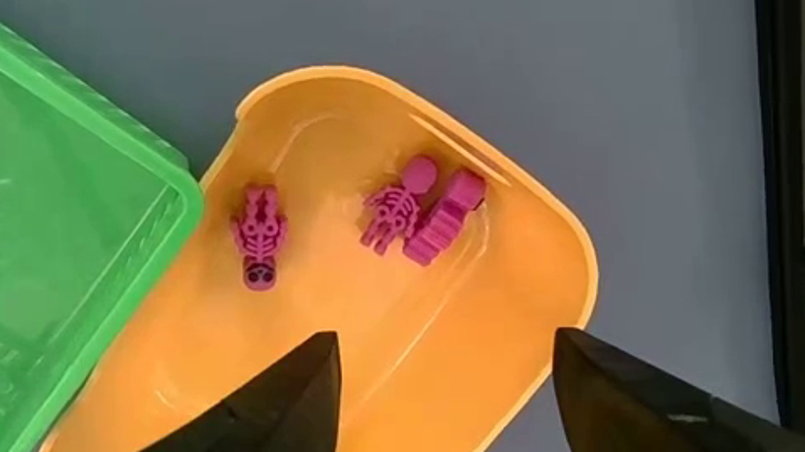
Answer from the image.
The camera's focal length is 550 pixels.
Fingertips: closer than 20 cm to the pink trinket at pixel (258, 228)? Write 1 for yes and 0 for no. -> 1
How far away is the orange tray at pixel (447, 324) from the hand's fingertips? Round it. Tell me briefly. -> Around 9 cm, I'd say.
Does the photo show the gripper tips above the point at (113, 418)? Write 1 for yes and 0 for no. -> 1.
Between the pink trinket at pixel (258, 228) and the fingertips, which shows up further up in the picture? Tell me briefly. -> In the picture, the pink trinket at pixel (258, 228) appears further up.
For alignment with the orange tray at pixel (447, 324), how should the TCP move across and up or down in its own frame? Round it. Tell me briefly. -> Go 1 cm to the right and 3 cm down.
